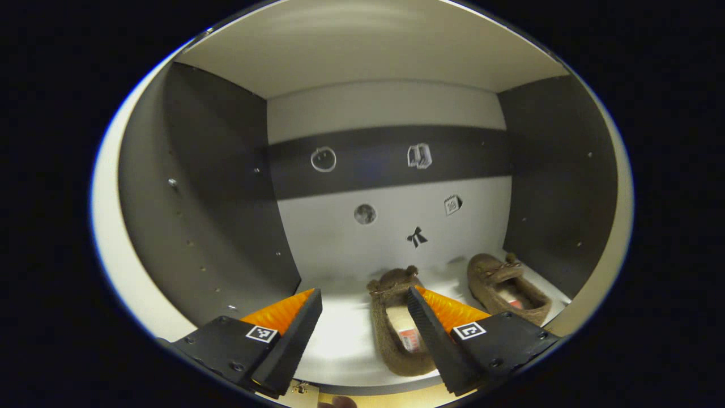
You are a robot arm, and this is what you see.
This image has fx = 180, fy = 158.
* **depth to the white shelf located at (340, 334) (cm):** 20
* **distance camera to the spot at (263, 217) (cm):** 26
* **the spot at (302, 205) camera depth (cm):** 31
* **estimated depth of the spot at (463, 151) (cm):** 29
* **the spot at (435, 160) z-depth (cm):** 29
